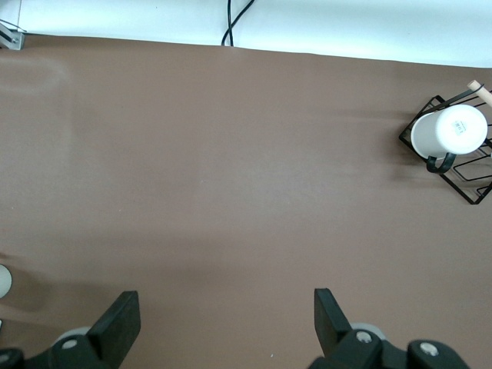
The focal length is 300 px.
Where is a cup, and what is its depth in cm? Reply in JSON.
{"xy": [453, 131], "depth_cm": 50.6}
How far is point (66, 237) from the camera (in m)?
0.625
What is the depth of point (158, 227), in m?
0.632
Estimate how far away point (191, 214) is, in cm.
63.5
